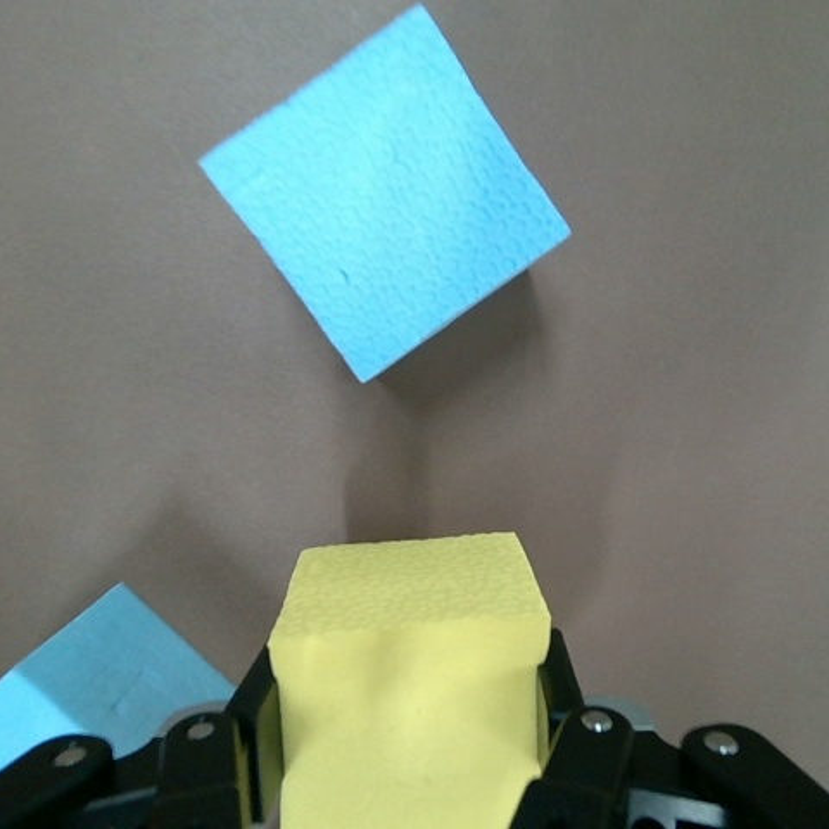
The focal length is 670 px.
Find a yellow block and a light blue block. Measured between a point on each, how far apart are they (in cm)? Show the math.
Yellow block: at (408, 646), depth ≈ 12.8 cm
Light blue block: at (380, 185), depth ≈ 14.5 cm
Offset in the image plane ≈ 9.5 cm
Depth offset = 14.5 − 12.8 = 1.7 cm
Total distance = √(offset in the image plane² + depth offset²) = √(9.5² + 1.7²) = 9.7 cm
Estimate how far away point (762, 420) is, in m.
0.216
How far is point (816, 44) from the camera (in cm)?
20.5
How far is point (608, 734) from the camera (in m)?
0.110
